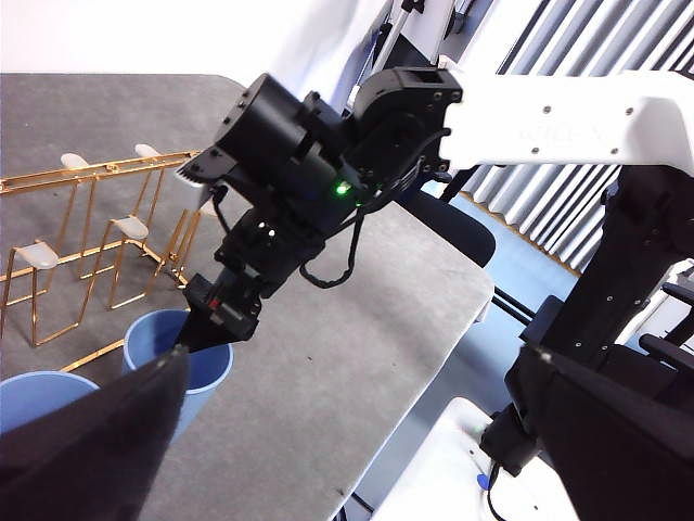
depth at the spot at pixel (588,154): 34.3 cm
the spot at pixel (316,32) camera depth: 135.6 cm
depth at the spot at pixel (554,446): 11.5 cm
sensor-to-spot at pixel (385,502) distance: 49.9 cm
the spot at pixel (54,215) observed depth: 58.6 cm
